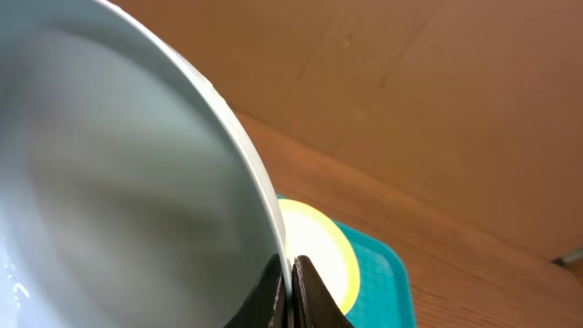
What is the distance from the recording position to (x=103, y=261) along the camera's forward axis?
13.8 centimetres

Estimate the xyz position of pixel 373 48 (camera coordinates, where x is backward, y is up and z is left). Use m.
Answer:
(-0.527, 0.204, -0.152)

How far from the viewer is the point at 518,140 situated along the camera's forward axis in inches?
22.99

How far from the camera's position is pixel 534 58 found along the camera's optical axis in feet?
1.632

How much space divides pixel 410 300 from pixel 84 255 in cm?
44.3

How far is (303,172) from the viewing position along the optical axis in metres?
0.577

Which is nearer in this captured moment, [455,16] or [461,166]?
[455,16]

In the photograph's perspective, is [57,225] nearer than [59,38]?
No

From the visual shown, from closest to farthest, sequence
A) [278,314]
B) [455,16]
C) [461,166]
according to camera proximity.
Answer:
[278,314]
[455,16]
[461,166]

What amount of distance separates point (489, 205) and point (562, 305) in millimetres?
250

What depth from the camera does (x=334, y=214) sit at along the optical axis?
52.9 cm

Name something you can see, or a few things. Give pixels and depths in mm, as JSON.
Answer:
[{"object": "light blue plate", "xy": [119, 183], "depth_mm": 126}, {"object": "yellow-green plate", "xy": [314, 240], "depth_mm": 454}]

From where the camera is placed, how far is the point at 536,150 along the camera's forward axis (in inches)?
23.26

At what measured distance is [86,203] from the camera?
13.4 cm

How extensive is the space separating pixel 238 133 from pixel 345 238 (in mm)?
416

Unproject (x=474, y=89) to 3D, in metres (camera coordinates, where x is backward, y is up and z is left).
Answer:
(-0.542, 0.135, -0.342)

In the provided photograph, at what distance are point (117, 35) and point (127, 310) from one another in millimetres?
119

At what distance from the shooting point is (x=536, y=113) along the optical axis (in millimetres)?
548
